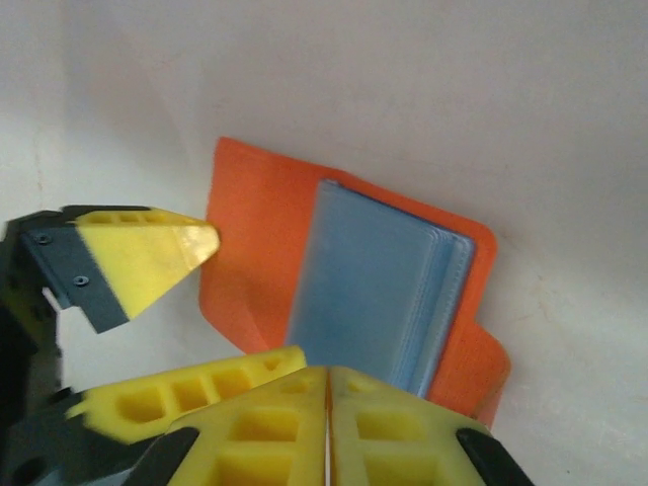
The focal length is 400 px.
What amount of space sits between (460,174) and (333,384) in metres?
0.09

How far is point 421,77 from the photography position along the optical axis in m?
0.14

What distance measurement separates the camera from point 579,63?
11.4cm

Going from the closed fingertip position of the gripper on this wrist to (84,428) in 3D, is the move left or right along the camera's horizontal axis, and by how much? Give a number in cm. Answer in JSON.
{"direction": "left", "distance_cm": 5.7}

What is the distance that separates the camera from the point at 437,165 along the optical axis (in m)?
0.14

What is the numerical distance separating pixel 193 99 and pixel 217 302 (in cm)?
11.0

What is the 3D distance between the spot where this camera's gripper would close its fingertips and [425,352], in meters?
0.06

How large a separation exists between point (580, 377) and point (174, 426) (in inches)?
4.80

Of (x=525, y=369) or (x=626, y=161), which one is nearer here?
(x=626, y=161)

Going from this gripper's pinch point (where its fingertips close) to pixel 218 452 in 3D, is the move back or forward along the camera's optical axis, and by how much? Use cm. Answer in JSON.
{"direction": "back", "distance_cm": 3.5}

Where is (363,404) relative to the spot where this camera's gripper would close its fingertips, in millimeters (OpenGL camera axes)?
(6, 4, 22)

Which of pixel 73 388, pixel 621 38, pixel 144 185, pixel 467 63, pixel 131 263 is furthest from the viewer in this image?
pixel 73 388

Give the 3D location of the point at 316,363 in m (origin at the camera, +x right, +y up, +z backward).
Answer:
(-0.002, -0.052, -0.172)

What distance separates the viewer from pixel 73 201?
1.020 ft

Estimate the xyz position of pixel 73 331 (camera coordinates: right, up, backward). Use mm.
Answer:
(-218, -78, -346)

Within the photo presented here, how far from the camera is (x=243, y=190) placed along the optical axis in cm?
19.6

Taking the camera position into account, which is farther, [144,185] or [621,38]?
[144,185]

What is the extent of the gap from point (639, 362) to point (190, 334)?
21.6cm

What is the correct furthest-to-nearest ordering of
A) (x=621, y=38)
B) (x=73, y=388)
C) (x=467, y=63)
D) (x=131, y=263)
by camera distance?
(x=73, y=388) > (x=131, y=263) > (x=467, y=63) > (x=621, y=38)

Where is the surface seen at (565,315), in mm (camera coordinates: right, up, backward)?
(77, -23, -124)

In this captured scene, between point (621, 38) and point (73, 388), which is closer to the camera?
point (621, 38)

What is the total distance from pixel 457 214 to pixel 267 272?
0.308 ft

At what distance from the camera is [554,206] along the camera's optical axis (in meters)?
0.12

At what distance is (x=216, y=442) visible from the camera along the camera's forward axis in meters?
0.06

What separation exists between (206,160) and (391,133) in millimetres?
108

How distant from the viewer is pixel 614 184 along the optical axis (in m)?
0.11

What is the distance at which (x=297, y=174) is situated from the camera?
0.577 ft
